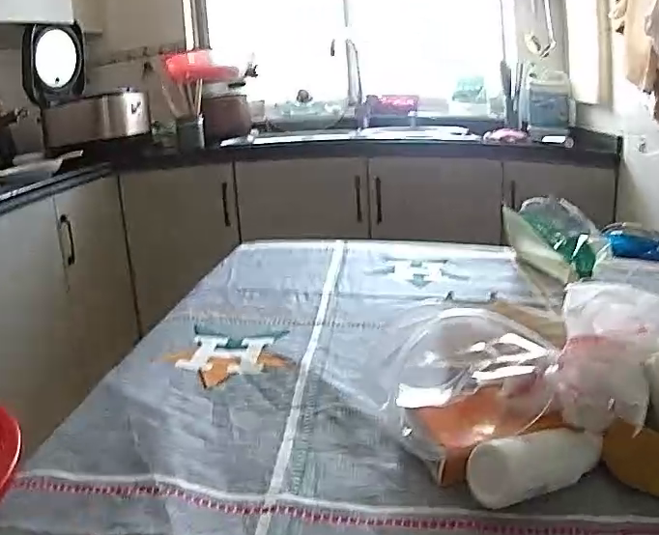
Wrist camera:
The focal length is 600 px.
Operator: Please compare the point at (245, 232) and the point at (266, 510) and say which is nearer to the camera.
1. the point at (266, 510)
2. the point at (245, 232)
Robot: 1
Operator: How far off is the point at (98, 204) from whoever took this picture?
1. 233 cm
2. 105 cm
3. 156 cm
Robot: 3
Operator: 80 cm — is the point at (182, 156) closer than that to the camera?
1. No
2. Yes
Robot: 1
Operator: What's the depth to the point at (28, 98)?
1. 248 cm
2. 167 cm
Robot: 2
